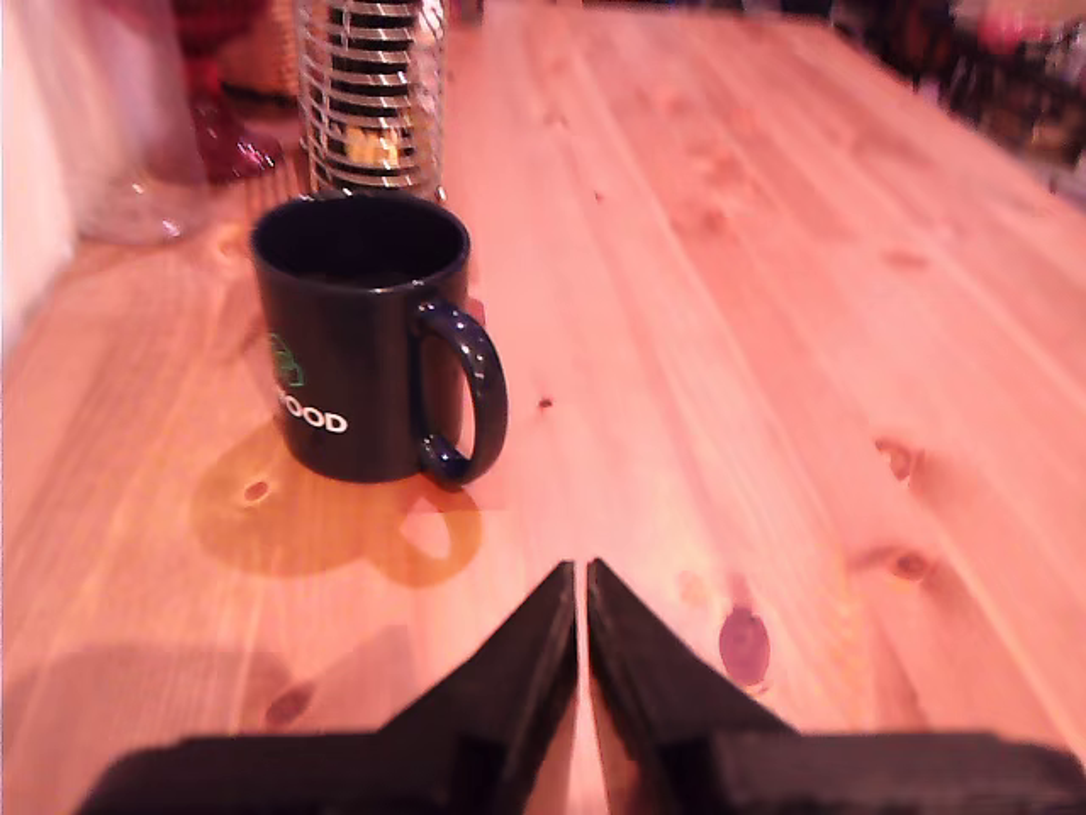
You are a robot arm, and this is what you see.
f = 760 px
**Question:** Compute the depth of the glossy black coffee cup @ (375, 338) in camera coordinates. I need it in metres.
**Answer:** 0.282 m

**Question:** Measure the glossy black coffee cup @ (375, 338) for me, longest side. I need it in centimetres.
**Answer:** 12.2 cm

